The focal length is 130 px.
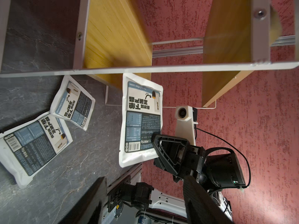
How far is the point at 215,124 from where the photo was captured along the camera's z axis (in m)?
0.794

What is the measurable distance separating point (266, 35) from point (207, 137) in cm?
77.5

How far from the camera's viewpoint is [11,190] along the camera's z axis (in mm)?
205

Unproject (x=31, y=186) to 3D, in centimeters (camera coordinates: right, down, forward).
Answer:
(-22.6, 13.4, 23.4)

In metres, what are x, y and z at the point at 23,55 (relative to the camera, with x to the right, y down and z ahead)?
(-0.223, -0.094, 0.213)

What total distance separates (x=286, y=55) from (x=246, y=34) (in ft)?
3.157

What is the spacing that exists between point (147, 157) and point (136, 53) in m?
0.219

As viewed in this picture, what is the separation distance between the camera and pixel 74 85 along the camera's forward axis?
306 millimetres

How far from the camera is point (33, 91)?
23.1 centimetres

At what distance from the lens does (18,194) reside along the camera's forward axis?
0.705 feet

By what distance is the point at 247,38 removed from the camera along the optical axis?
0.110 m

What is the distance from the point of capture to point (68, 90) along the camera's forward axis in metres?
0.289

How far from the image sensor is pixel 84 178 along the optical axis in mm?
367

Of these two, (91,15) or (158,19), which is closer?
(91,15)

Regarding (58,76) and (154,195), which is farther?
(154,195)

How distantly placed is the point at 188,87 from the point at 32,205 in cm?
85.4

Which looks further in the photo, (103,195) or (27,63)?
(27,63)
